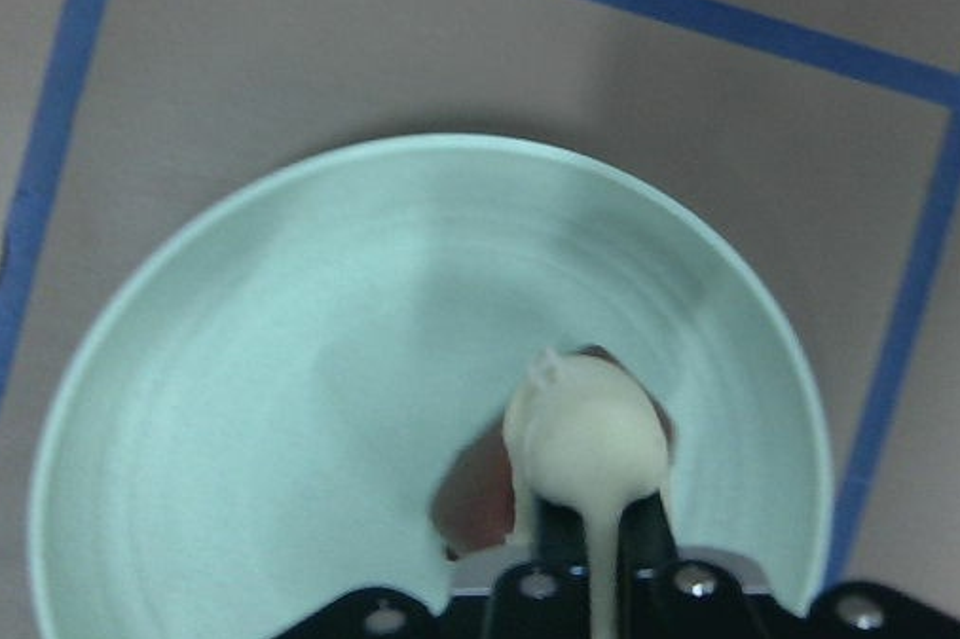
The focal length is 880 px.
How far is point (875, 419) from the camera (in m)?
0.26
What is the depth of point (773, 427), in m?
0.24
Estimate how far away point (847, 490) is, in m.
0.26
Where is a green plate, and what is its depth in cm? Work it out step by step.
Position in the image: (264, 410)
Edges: (52, 411), (803, 357)
Size in pixels = √((803 - 52)² + (411 - 357)²) = 753 px
Physical size ≈ 18.3 cm
Depth = focal length · physical size / size in pixels = 880 · 18.3 / 753 = 21.4 cm
